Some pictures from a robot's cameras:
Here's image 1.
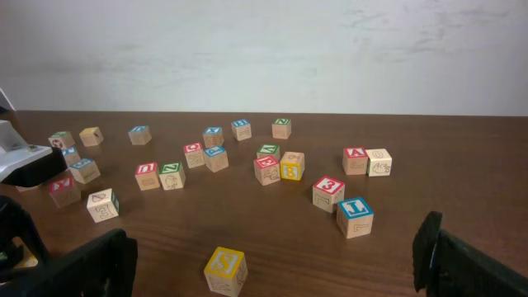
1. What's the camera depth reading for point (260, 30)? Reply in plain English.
In camera coordinates, point (260, 30) has a depth of 22.2 inches.
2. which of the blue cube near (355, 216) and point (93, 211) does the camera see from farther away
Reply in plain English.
Of the blue cube near (355, 216) and point (93, 211), the more remote from the camera is point (93, 211).
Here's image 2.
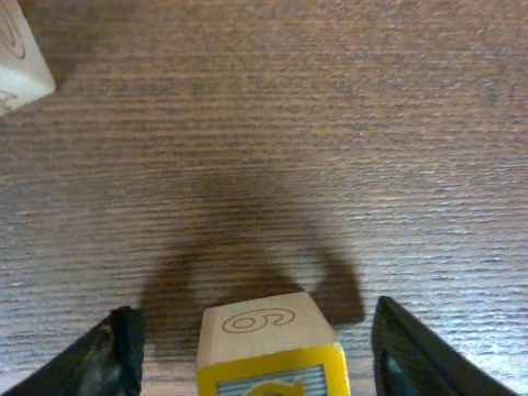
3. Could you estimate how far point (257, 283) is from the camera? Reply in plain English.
Point (257, 283) has a depth from the camera of 4.1 inches.
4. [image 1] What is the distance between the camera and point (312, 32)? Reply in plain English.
Relative to the camera, point (312, 32) sits at a depth of 21.3 inches.
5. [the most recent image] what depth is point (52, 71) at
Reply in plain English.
From the lens, point (52, 71) is about 3.8 inches away.
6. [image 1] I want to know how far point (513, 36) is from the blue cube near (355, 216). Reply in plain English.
The distance from point (513, 36) to the blue cube near (355, 216) is 18.3 inches.
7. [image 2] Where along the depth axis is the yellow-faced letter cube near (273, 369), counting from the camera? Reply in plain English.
From the lens, the yellow-faced letter cube near (273, 369) is about 2.8 inches away.
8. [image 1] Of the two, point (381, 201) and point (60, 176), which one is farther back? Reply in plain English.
Comparing point (381, 201) with point (60, 176), the object at greater depth is point (60, 176).
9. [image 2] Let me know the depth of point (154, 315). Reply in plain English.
The camera sees point (154, 315) at a depth of 4.0 inches.
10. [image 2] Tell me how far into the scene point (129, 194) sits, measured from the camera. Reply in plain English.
From the look of it, point (129, 194) is 3.9 inches from the camera.
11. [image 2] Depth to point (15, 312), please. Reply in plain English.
Looking through the camera, point (15, 312) is about 3.9 inches away.
